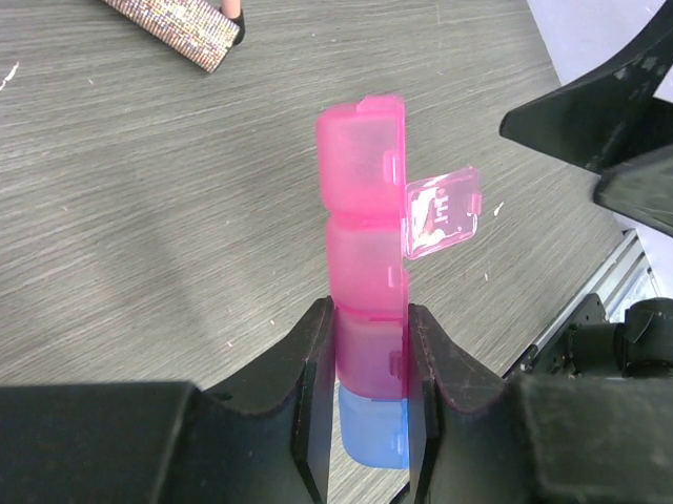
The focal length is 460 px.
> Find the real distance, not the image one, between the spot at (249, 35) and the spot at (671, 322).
roughly 46.9cm
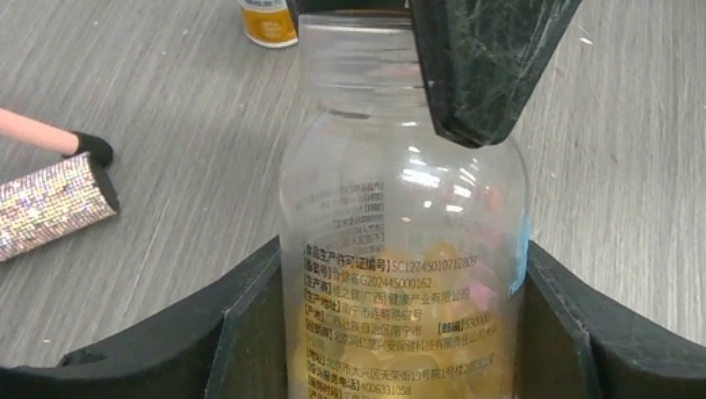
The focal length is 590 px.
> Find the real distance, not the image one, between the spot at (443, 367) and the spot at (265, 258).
roughly 4.4cm
